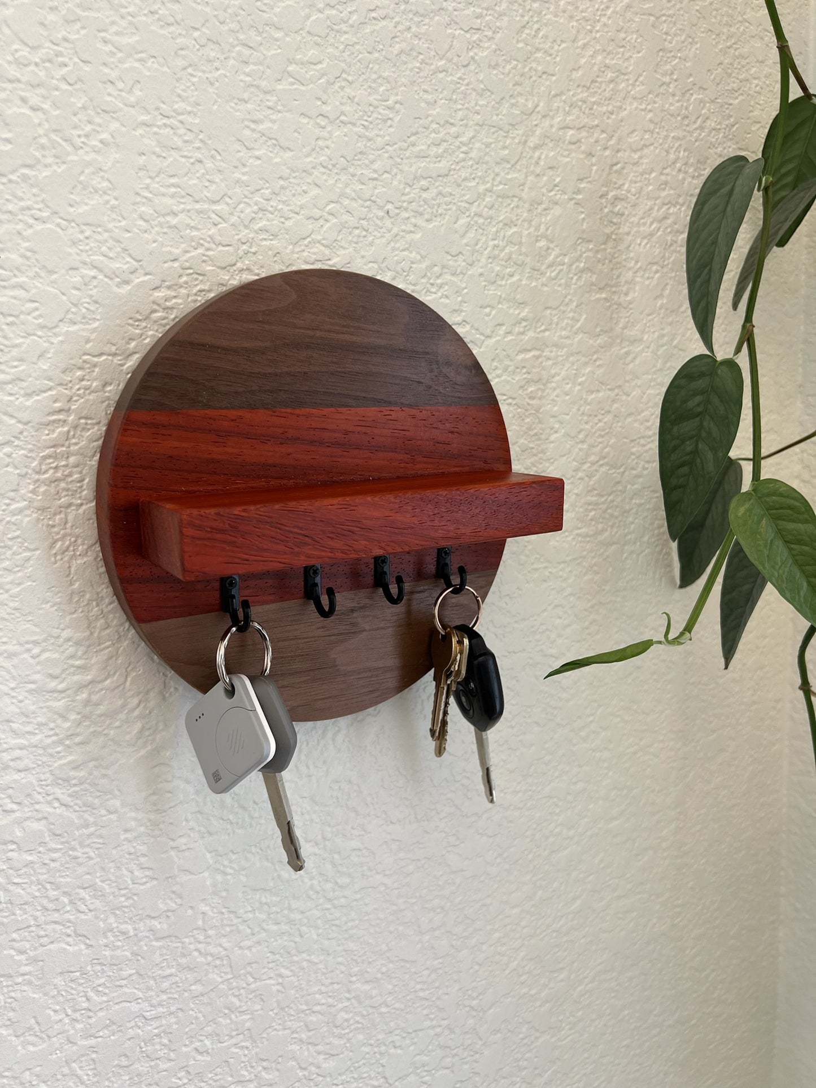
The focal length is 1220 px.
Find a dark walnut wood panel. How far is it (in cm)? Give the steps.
Pixel: (299, 432)
Edge pixels: (251, 670), (341, 272)
Apparent span = sqrt((341 - 251)^2 + (670 - 272)^2) = 408 px
Real span: about 17.8 cm
Depth = focal length * real span / apparent span = 1220 * 17.8 / 408 = 53.2 cm
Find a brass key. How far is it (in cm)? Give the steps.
Pixel: (447, 684)
Edge pixels: (436, 754), (455, 630)
Apparent span = sqrt((455 - 436)^2 + (754 - 630)^2) = 125 px
Real span: about 5.8 cm
Depth = focal length * real span / apparent span = 1220 * 5.8 / 125 = 56.6 cm
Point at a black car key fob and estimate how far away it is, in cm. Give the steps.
Pixel: (480, 685)
Edge pixels: (471, 626), (484, 731)
Apparent span = sqrt((484 - 471)^2 + (731 - 626)^2) = 106 px
Real span: about 4.8 cm
Depth = focal length * real span / apparent span = 1220 * 4.8 / 106 = 55.2 cm
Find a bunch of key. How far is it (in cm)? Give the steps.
Pixel: (246, 737)
Edge pixels: (224, 632), (296, 872)
Apparent span = sqrt((296 - 224)^2 + (872 - 632)^2) = 251 px
Real span: about 10.2 cm
Depth = focal length * real span / apparent span = 1220 * 10.2 / 251 = 49.6 cm
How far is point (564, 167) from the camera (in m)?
0.621
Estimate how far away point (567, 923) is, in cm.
68.9
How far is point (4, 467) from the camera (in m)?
0.487
